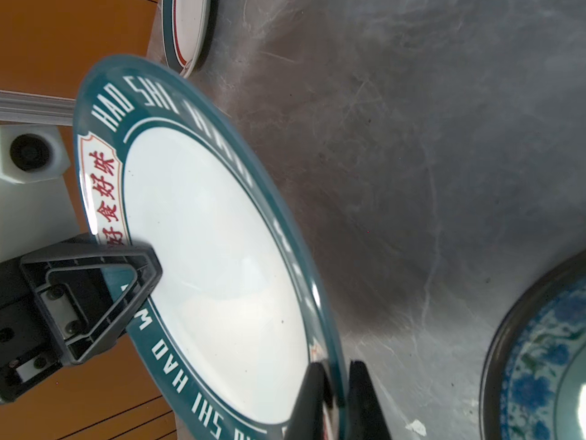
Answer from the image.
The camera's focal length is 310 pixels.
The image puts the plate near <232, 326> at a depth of 15.1 centimeters.
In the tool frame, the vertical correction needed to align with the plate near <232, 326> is 3.1 centimeters down.
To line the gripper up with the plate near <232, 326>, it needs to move 4.9 centimeters left.
